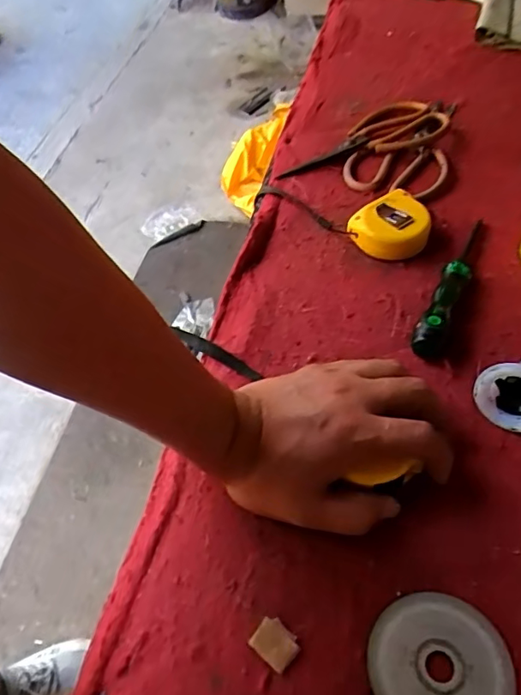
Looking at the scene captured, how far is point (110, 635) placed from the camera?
33.5 centimetres

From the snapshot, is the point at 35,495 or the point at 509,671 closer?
the point at 509,671

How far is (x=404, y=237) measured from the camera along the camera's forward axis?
1.654ft

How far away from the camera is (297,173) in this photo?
620mm

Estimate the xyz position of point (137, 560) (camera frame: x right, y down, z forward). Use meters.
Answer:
(-0.081, 0.141, 0.365)

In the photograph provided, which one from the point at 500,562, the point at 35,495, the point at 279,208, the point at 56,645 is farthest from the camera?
the point at 35,495

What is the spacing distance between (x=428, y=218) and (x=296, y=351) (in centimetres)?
18.9

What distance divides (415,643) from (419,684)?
2.0 centimetres

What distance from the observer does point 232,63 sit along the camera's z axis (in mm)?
2403

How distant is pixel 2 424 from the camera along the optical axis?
4.585 ft

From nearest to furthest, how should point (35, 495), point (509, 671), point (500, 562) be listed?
point (509, 671) < point (500, 562) < point (35, 495)

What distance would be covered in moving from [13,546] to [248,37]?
228.9 cm

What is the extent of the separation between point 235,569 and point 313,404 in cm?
11.7

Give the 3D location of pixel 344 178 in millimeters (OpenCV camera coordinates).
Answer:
(93, -185, 606)

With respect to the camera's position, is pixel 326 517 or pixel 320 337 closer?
pixel 326 517

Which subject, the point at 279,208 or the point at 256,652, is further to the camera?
the point at 279,208

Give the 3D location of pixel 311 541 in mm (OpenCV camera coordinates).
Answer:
(33, 127, 361)

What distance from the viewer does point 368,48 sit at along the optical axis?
80.0cm

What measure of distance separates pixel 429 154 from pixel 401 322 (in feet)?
0.820

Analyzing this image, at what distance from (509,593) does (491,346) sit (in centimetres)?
19.7

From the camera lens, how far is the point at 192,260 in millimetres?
1776

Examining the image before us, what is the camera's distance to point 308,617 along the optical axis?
0.333 metres

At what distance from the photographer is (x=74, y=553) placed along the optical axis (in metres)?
1.213
